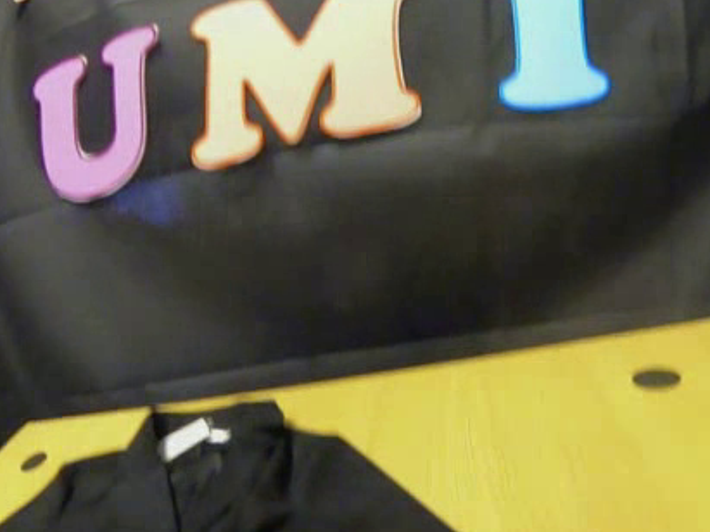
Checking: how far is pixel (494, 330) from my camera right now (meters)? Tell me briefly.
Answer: The distance between the lens and pixel (494, 330) is 0.916 m.
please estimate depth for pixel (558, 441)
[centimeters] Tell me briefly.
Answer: Pixel (558, 441) sits 39.3 cm from the camera.
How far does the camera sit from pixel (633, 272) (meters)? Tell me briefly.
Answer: In this image, the depth of pixel (633, 272) is roughly 0.843 m.
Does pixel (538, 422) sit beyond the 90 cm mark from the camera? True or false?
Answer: False.
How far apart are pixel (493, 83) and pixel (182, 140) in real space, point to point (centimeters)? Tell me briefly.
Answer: Straight-line distance, pixel (493, 83) to pixel (182, 140): 53.3 cm.
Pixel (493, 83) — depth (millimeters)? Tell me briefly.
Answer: From the viewpoint of this photo, pixel (493, 83) is 855 mm away.
